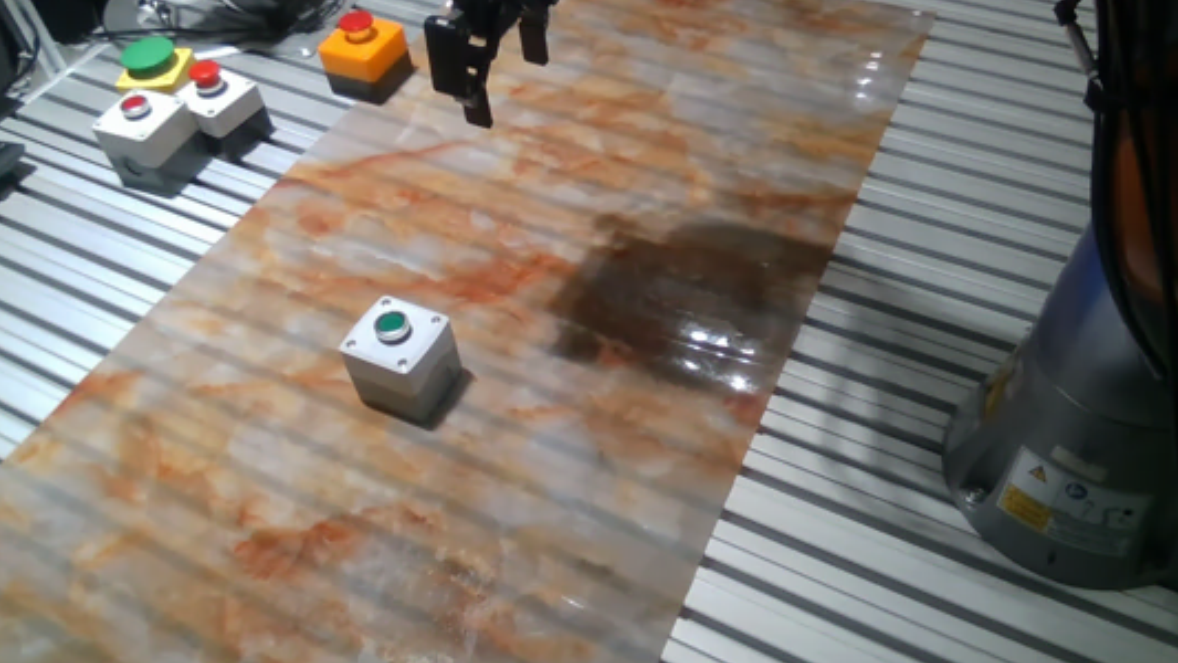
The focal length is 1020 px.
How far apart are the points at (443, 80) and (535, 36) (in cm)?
11.7
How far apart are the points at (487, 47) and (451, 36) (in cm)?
4.2
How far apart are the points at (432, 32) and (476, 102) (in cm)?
7.2
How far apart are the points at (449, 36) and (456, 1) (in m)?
0.034
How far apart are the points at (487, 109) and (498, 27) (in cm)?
6.6
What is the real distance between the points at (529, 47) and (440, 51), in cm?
13.0
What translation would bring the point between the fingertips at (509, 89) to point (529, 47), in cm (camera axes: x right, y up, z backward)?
1.5, 3.9, -1.7
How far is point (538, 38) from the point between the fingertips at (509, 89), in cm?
4.9
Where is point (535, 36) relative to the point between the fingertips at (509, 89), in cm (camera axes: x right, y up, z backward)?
2.1, 4.5, -0.5
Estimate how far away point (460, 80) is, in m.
0.747
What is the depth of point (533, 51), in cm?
85.5
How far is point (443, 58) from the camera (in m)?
0.740
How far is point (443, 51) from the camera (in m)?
0.739
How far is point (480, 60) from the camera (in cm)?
76.3
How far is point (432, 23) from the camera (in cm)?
72.8
